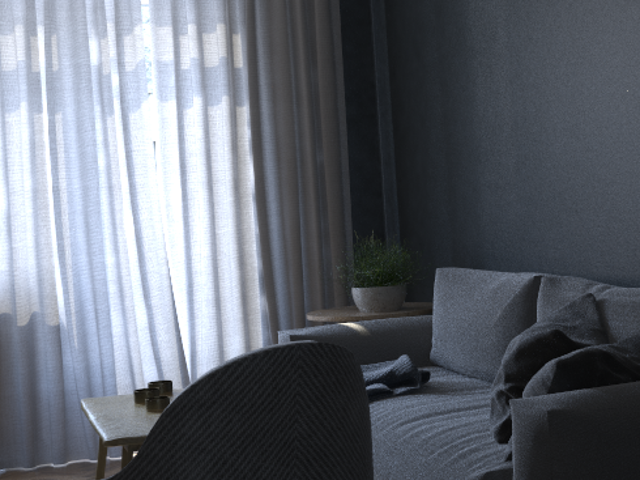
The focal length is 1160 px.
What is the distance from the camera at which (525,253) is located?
448cm

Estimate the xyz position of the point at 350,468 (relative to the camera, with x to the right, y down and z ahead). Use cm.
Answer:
(6, 43, 222)

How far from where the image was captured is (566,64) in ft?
13.3

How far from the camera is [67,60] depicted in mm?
5385

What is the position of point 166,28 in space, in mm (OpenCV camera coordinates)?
(-726, -1004, 5503)

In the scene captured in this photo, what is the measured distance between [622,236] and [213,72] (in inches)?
96.2

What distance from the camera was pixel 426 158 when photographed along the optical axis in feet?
17.7

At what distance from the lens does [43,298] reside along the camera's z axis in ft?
17.5

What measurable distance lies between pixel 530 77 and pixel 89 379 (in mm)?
2456

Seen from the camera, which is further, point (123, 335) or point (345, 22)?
point (345, 22)

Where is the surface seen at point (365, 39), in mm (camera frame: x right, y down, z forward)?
(234, -1039, 5972)

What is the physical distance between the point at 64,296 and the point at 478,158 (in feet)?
6.46

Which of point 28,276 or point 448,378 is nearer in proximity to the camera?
point 448,378

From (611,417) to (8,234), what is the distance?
3.46m

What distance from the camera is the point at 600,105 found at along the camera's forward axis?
3.85 metres

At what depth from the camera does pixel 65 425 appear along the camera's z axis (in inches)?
211

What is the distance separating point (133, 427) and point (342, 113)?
3107mm

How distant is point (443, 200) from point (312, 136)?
31.3 inches

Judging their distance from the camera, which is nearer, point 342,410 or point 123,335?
point 342,410

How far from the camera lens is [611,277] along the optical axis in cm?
386

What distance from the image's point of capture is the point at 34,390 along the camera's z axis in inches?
210

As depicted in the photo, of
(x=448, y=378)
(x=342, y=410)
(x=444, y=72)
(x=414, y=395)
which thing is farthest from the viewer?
(x=444, y=72)

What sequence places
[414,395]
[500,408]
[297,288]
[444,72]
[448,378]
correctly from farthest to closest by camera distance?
[297,288], [444,72], [448,378], [414,395], [500,408]
